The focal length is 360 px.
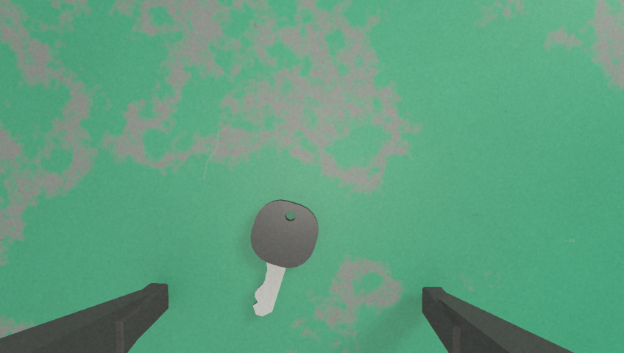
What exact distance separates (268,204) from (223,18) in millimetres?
73

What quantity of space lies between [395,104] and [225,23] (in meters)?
0.072

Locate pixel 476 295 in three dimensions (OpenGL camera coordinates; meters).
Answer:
(0.065, -0.047, -0.143)

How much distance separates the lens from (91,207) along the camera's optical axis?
0.142 m

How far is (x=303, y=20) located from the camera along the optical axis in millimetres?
138

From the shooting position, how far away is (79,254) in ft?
0.471

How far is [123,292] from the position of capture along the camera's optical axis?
144 mm

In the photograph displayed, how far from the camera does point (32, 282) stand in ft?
0.474

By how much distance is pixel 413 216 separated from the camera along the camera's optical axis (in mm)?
142

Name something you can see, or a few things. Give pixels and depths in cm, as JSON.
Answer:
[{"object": "key", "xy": [281, 245], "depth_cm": 13.9}]

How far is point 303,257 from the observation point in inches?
5.49

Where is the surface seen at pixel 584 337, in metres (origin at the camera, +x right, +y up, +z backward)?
(0.109, -0.064, -0.144)

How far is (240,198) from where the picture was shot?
0.142 metres
